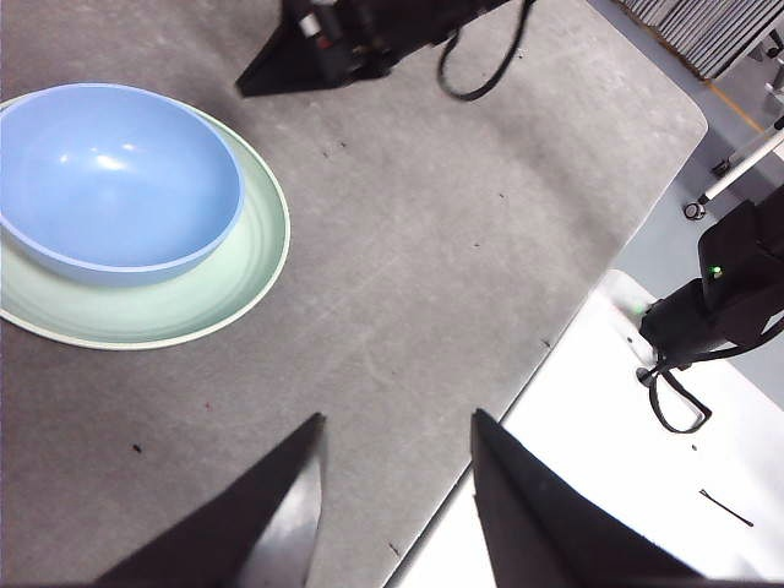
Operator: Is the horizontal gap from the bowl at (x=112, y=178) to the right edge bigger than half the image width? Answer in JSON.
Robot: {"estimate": "yes"}
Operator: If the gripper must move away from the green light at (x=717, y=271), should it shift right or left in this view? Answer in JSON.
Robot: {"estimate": "left"}
